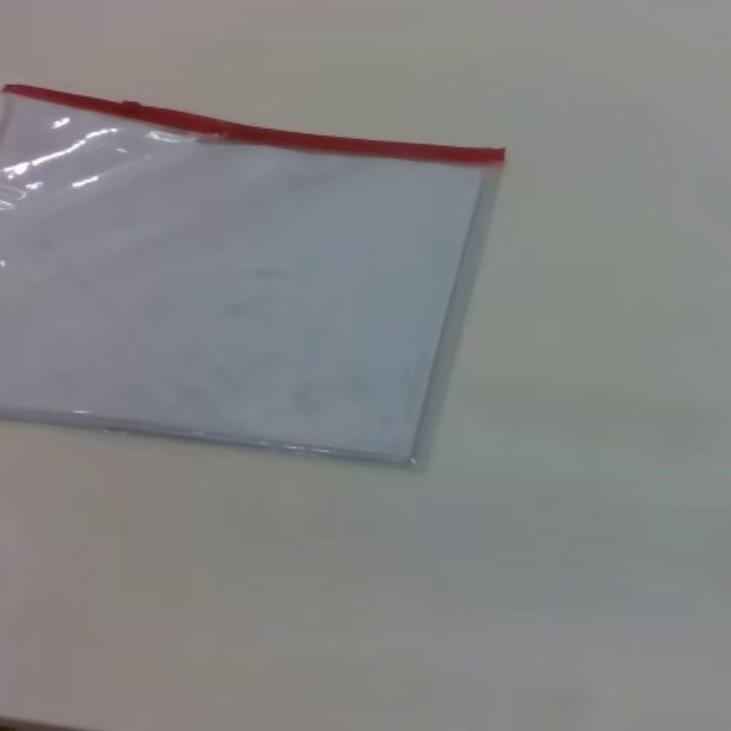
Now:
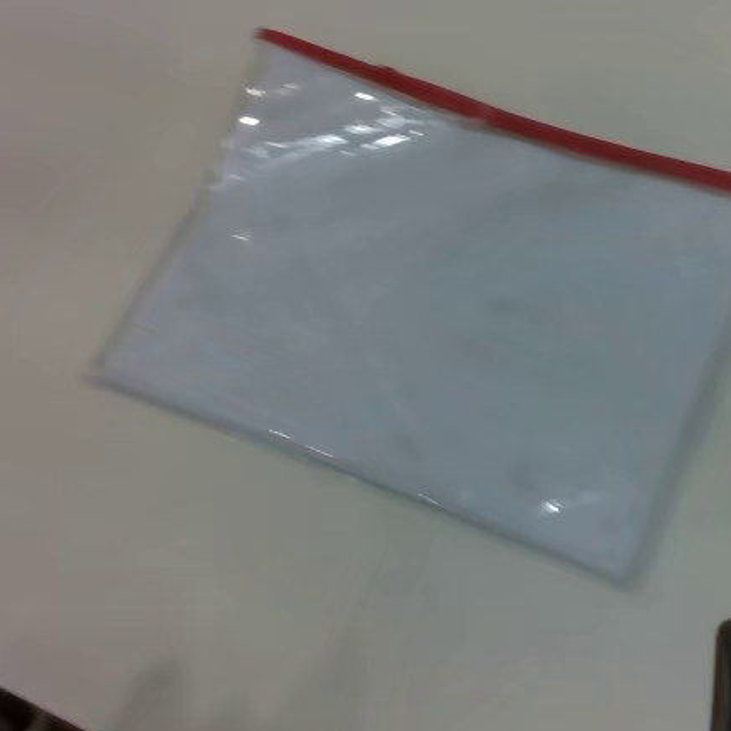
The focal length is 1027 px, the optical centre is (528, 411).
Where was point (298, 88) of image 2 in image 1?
[48, 130]
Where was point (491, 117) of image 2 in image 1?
[232, 131]
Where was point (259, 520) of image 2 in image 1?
[64, 488]
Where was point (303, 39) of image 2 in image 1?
[47, 93]
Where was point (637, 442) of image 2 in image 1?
[403, 360]
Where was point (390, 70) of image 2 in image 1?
[133, 104]
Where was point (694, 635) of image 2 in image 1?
[476, 496]
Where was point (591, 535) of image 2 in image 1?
[376, 439]
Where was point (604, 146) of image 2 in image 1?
[336, 141]
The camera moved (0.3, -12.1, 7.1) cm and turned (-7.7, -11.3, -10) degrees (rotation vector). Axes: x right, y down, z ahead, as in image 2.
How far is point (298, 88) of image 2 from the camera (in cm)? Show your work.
Same point in image 1: (48, 130)
Lens distortion: small
Corrected for the turn = (48, 130) rotated by (7.7, 11.3, 10) degrees = (324, -63)
Disparity in y = -63 − 88 = -151 px
Pixels from centre = -63 − 411 = -474 px
Depth = (focal length × move down − pixels from centre × move ahead) / disparity = (1027 × (-12.1) − (-474) × 7.1) / (-151) = (-12426.7 − (-3365.4)) / (-151) = -9061.3 / (-151) = 60.0 cm
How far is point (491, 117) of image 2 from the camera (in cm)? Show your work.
Same point in image 1: (232, 131)
Lens distortion: small
Corrected for the turn = (232, 131) rotated by (7.7, 11.3, 10) degrees = (498, -43)
Disparity in y = -43 − 117 = -160 px
Pixels from centre = -43 − 411 = -454 px
Depth = (focal length × move down − pixels from centre × move ahead) / disparity = (1027 × (-12.1) − (-454) × 7.1) / (-160) = (-12426.7 − (-3223.4)) / (-160) = -9203.3 / (-160) = 57.5 cm
